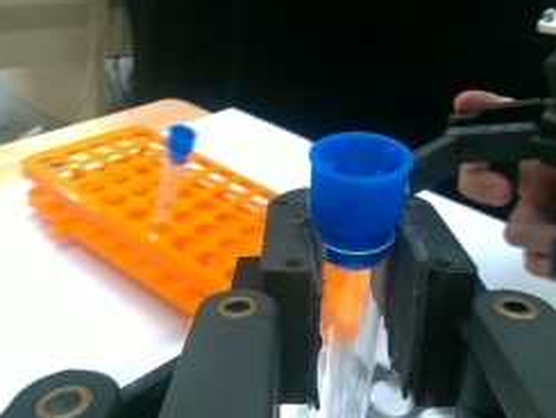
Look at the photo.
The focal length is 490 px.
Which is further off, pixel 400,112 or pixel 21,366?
pixel 400,112
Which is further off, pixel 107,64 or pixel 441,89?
pixel 107,64
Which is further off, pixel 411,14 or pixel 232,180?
pixel 411,14
